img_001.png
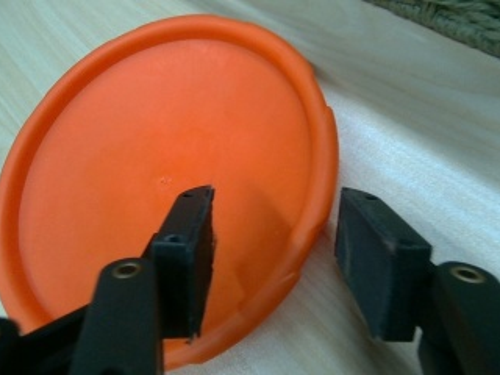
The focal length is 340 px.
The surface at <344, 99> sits 14.0 centimetres from the camera.
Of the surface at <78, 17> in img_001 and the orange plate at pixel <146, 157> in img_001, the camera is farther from the surface at <78, 17> in img_001.
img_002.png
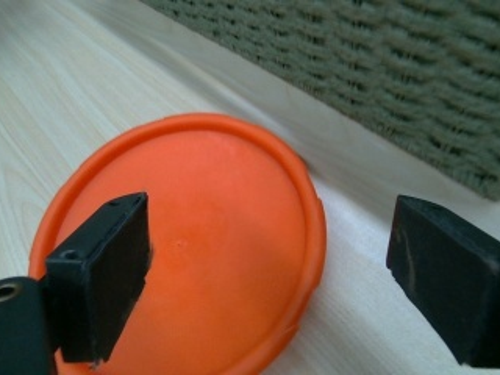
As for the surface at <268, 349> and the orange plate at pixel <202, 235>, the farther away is the orange plate at pixel <202, 235>.
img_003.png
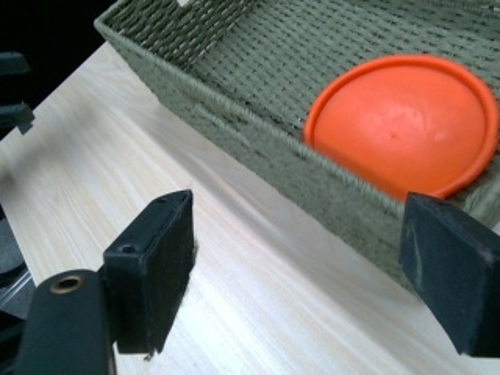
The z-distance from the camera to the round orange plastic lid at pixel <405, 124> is 27.5 centimetres.
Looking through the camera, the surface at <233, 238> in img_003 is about 31.3 centimetres away.
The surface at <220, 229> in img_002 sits 17.9 centimetres from the camera.
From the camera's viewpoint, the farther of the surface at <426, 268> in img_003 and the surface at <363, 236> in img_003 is the surface at <363, 236> in img_003.
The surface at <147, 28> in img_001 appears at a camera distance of 16.1 centimetres.
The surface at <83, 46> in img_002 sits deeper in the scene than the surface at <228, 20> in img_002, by 7.0 centimetres.
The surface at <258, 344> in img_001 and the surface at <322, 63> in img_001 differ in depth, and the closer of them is the surface at <258, 344> in img_001.
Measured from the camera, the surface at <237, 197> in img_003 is 33.1 centimetres away.
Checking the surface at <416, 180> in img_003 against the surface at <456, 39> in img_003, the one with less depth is the surface at <416, 180> in img_003.
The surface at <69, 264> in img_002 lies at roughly 6.2 centimetres from the camera.
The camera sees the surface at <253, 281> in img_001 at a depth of 11.7 centimetres.
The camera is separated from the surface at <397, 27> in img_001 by 14.3 centimetres.
